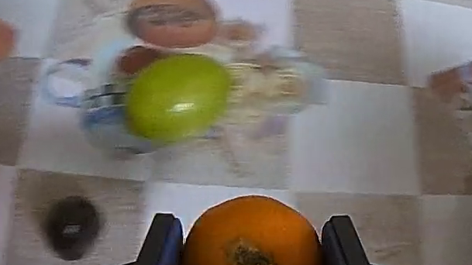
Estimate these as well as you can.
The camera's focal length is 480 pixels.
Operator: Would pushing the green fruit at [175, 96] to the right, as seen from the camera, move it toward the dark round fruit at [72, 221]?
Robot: No.
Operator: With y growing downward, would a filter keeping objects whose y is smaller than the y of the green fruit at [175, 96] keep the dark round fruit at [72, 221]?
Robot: No.
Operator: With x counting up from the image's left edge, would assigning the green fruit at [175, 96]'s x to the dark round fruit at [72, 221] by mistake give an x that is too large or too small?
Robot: Too large.
